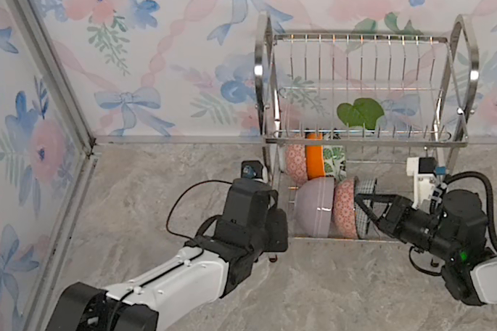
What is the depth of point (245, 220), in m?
0.734
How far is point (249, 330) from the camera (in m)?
0.945
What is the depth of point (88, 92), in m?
1.163
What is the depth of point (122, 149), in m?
1.224
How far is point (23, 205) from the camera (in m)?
1.019
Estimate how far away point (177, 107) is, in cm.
120.4
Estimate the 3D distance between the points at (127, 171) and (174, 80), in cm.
22.4
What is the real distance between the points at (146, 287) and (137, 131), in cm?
78.1
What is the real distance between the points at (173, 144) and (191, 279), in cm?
69.0
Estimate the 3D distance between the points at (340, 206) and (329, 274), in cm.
14.7
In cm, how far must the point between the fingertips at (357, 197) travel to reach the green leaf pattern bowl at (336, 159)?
19.5
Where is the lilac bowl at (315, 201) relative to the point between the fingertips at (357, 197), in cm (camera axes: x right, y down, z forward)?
-7.3, 0.6, 0.1
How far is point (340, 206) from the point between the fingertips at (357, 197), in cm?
3.3
